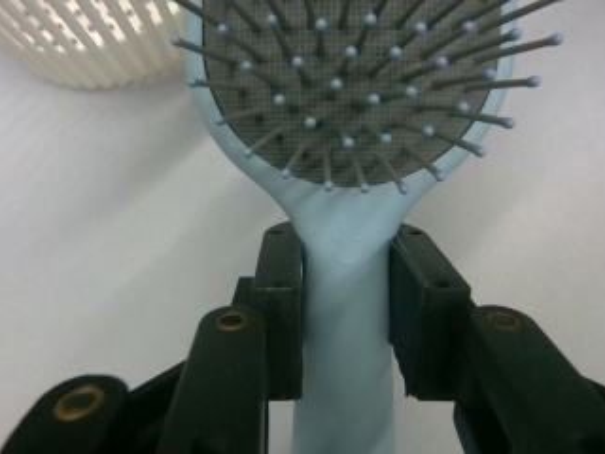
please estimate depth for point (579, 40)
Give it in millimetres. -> about 198 mm
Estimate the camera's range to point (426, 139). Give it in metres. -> about 0.079 m
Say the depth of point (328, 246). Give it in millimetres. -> about 87 mm
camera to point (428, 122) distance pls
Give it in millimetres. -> about 79 mm
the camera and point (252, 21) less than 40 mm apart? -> no
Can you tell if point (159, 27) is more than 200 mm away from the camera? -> no
